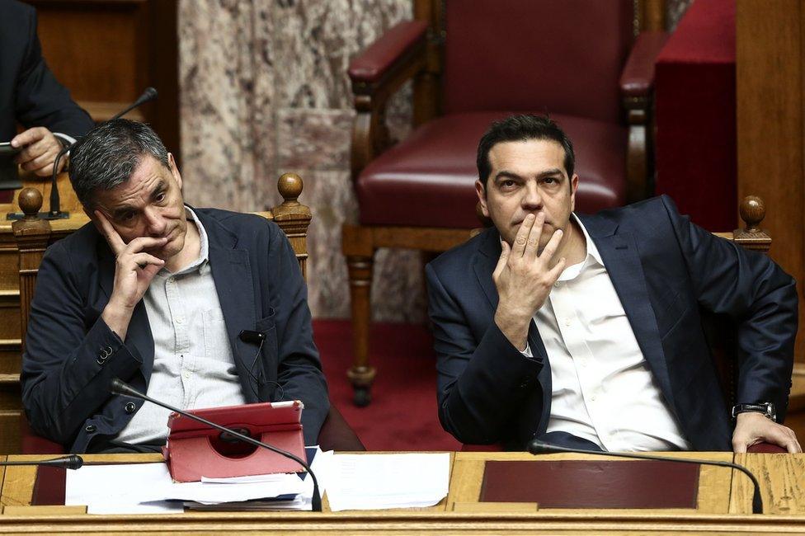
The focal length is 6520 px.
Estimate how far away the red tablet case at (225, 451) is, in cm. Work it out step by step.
Edges: (164, 451), (304, 438)
Real size across the view ≈ 24.1 cm
Apparent size = √((304 - 164)² + (451 - 438)²) = 141 px
Depth = focal length · real size / apparent size = 6520 · 24.1 / 141 = 1114.4 cm
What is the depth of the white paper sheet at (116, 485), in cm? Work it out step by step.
Edges: (65, 504), (181, 504)
Real size across the view ≈ 19.8 cm
Apparent size = 181 - 65 = 116 px
Depth = focal length · real size / apparent size = 6520 · 19.8 / 116 = 1112.9 cm
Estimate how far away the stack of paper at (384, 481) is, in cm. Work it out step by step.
Edges: (320, 482), (450, 479)
Real size across the view ≈ 22.1 cm
Apparent size = √((450 - 320)² + (482 - 479)²) = 130 px
Depth = focal length · real size / apparent size = 6520 · 22.1 / 130 = 1108.4 cm
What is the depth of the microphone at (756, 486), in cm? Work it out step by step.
Edges: (530, 444), (764, 509)
Real size across the view ≈ 41.0 cm
Apparent size = √((764 - 530)² + (509 - 444)²) = 243 px
Depth = focal length · real size / apparent size = 6520 · 41.0 / 243 = 1100.1 cm
